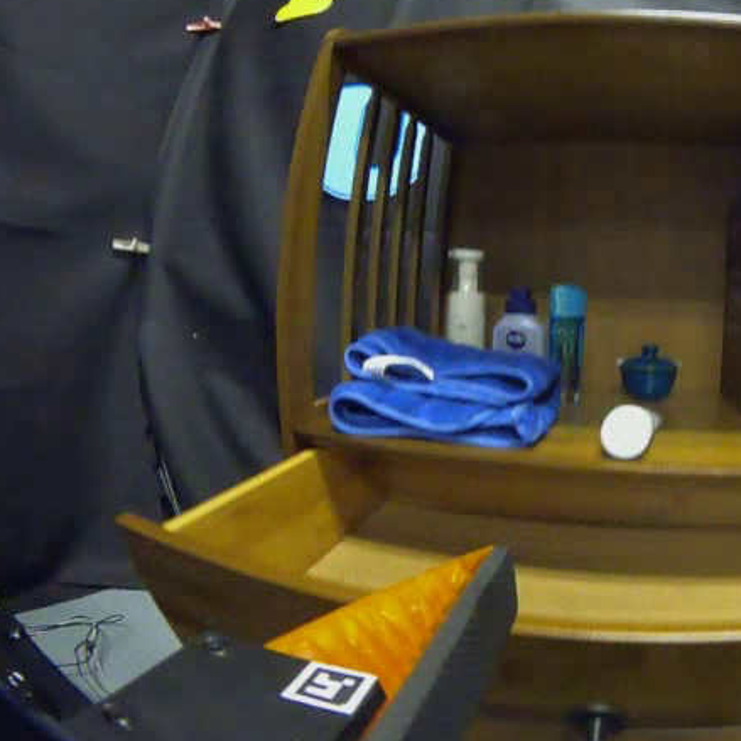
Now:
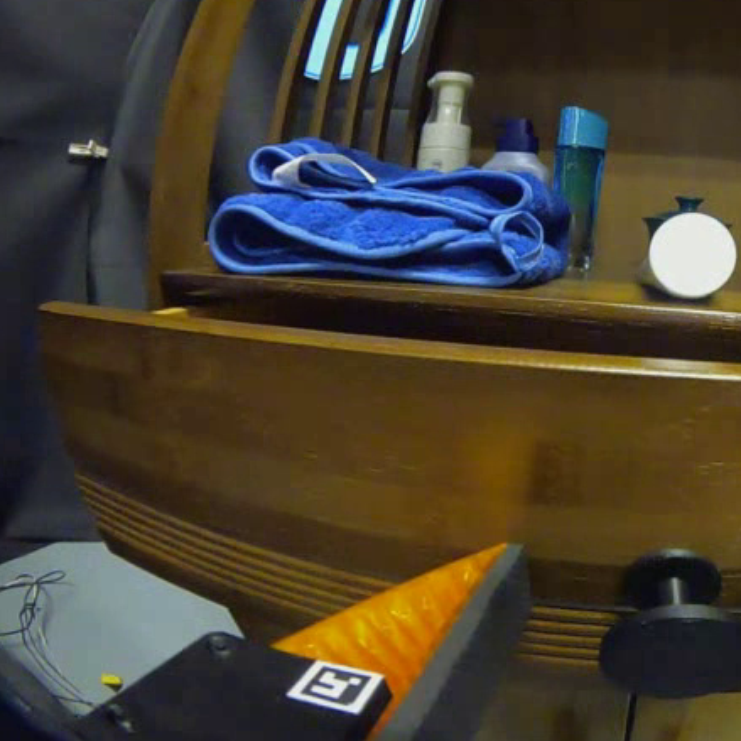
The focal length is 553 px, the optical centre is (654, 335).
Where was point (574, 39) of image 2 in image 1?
[560, 201]
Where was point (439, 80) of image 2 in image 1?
[458, 256]
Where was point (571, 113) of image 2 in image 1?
[558, 291]
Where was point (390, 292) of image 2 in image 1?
[450, 451]
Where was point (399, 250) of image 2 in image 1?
[456, 426]
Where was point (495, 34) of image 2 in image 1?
[495, 188]
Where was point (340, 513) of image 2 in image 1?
hidden
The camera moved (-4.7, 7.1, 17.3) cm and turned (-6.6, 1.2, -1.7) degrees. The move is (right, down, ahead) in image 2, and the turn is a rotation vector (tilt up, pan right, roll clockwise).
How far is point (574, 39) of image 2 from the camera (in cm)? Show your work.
In image 1: (560, 201)
Lens distortion: too large to triangulate
Estimated depth ≈ 50.0 cm
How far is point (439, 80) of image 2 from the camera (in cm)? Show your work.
In image 1: (458, 256)
Lens distortion: too large to triangulate
Estimated depth ≈ 38.6 cm
